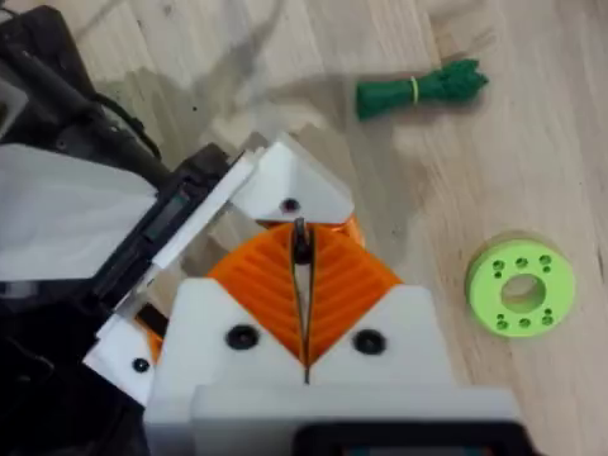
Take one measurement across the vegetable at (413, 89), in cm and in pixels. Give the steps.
Physical size ~ 9.9 cm
Edges: (355, 99), (486, 78)
Size in pixels = sqrt((486 - 355)**2 + (99 - 78)**2) = 133 px
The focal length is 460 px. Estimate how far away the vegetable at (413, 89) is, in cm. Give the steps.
Distance from the camera = focal length * physical size / size in pixels = 460 * 9.9 / 133 = 34.2 cm
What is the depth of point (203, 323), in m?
0.146
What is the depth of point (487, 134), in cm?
38.9
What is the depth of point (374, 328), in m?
0.147
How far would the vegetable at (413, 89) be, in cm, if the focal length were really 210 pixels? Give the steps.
Distance from the camera = focal length * physical size / size in pixels = 210 * 9.9 / 133 = 15.6 cm
